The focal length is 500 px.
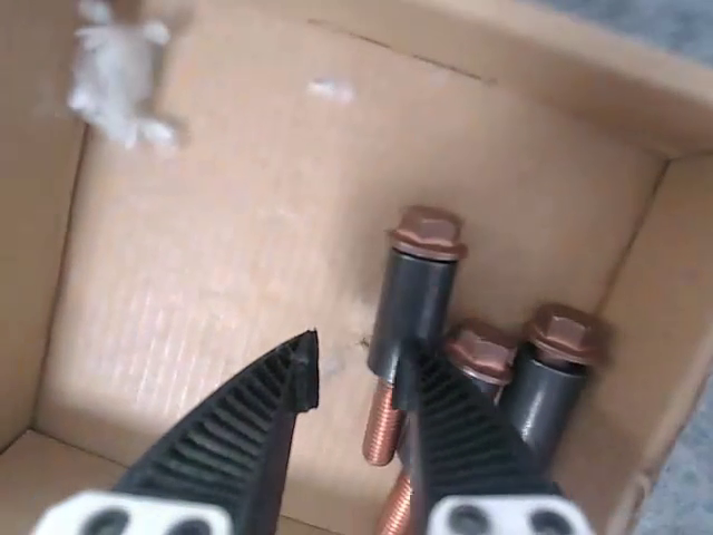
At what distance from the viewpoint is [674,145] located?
124 mm

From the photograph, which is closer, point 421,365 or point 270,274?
point 421,365

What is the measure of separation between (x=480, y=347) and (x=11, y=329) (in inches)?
4.75

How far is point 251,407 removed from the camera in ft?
0.32

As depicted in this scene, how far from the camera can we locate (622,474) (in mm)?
115

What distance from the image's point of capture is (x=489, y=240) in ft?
0.45

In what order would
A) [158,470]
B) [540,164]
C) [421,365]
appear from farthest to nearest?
1. [540,164]
2. [421,365]
3. [158,470]

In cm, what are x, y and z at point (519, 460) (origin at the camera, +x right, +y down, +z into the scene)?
(2.5, 3.2, 8.4)

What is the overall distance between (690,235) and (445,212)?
5.7 centimetres

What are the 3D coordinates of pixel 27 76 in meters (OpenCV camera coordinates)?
(-0.072, -0.040, 0.105)

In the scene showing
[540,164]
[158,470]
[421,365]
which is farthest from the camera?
[540,164]

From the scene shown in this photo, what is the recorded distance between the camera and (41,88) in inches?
4.30

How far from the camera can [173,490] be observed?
0.08 meters

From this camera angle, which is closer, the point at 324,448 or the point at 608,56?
the point at 608,56

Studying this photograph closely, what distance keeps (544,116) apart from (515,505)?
96 mm

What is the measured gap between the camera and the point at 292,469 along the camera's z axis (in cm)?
14.9

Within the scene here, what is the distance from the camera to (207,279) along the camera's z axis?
0.14 metres

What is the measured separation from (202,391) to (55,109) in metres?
0.08

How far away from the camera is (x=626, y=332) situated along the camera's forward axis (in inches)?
4.98

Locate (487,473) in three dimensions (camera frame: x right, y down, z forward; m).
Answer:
(0.019, 0.033, 0.081)

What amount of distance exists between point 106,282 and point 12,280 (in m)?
0.02

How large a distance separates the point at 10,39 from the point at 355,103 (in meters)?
0.08
